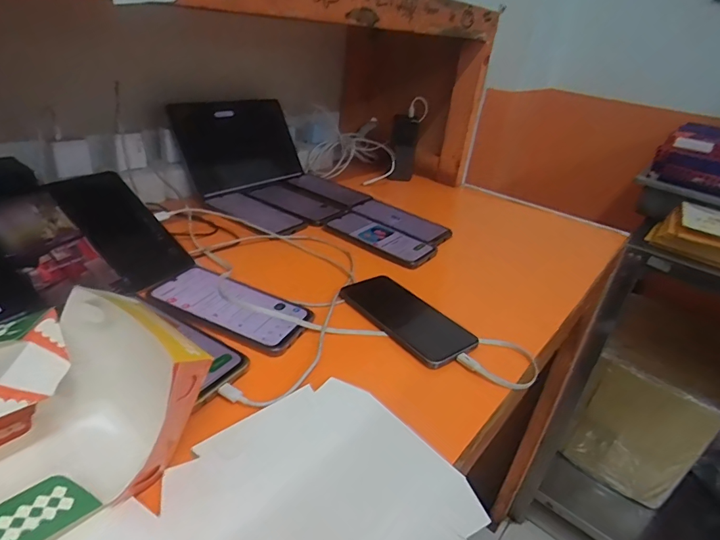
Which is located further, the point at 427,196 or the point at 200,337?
the point at 427,196

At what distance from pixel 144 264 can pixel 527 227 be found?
74.4 centimetres

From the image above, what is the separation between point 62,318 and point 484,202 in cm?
81.6

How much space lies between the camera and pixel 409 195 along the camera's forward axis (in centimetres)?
100.3

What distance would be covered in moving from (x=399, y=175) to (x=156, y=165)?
47.6 centimetres

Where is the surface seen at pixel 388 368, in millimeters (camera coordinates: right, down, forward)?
(30, 102, 461)

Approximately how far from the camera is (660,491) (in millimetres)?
1048

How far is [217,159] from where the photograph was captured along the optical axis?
79.5 centimetres

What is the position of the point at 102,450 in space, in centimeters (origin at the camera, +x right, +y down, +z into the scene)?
(-19.1, 13.5, 33.1)

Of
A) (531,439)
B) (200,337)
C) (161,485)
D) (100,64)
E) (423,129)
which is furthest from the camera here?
(531,439)

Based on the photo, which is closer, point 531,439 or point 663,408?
point 663,408

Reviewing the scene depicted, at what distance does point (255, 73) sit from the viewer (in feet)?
2.776

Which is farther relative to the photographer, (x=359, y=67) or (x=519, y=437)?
(x=519, y=437)

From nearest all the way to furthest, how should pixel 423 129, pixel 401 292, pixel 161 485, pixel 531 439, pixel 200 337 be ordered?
pixel 161 485 → pixel 200 337 → pixel 401 292 → pixel 423 129 → pixel 531 439

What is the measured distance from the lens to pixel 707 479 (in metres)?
1.073

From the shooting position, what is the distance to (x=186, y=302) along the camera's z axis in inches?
18.43

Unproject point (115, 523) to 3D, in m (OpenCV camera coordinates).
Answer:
(-0.150, 0.156, 0.273)

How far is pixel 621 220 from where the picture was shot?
102.3 cm

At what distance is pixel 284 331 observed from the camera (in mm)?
457

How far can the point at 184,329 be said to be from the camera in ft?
1.432

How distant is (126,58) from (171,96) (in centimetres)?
9.1

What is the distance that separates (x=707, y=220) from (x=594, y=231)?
17.1 cm

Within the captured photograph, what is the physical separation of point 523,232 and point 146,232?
743 mm
